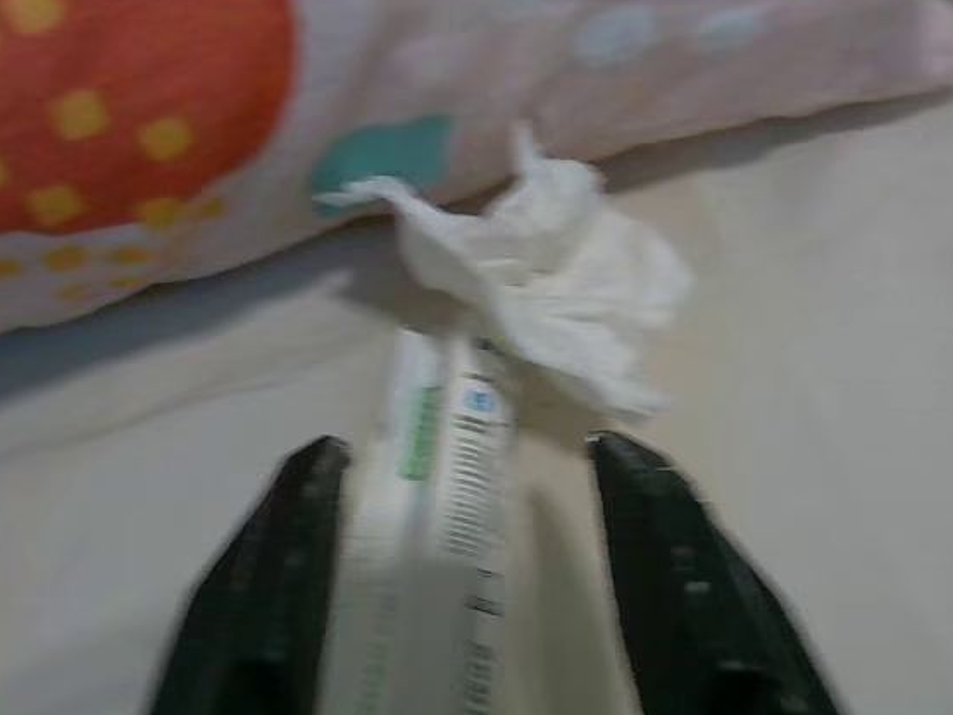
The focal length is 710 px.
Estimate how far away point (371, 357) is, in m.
0.19
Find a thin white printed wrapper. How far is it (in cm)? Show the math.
Pixel: (569, 279)
Opposite edges: (486, 321), (598, 175)
Size in the image = sqrt((598 - 486)^2 + (321 - 175)^2) = 184 px
Physical size: about 4.8 cm
Depth = focal length * physical size / size in the image = 710 * 4.8 / 184 = 18.5 cm
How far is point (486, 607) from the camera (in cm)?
15.0
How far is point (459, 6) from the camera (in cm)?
14.6
